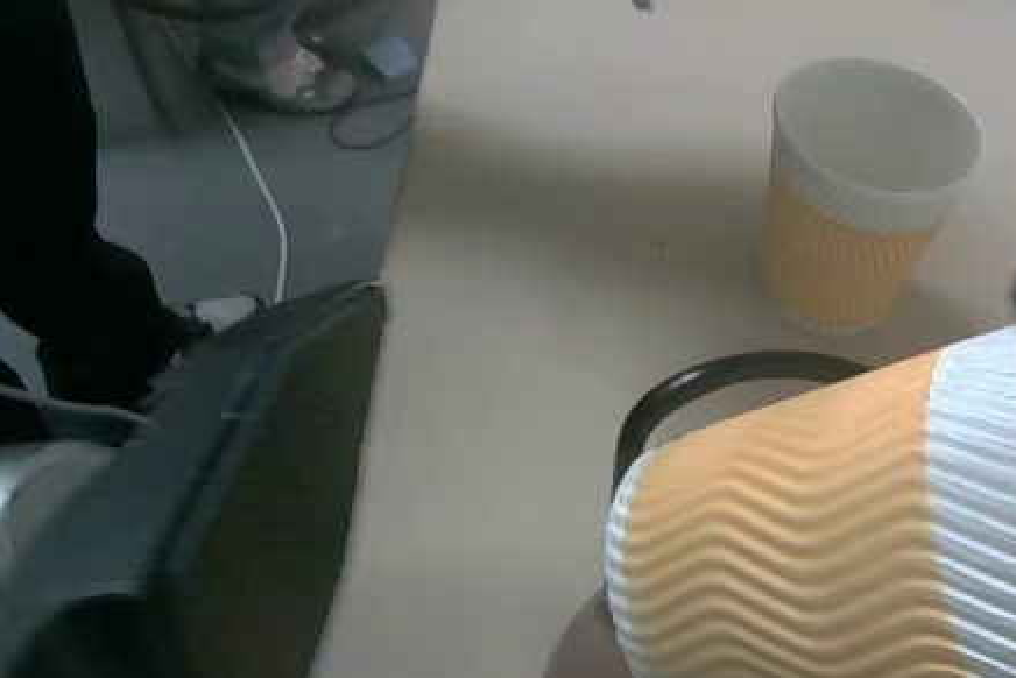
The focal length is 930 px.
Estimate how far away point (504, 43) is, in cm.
48.1
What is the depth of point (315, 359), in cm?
8.0
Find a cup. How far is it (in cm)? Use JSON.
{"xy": [877, 147], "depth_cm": 33.3}
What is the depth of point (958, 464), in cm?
12.9
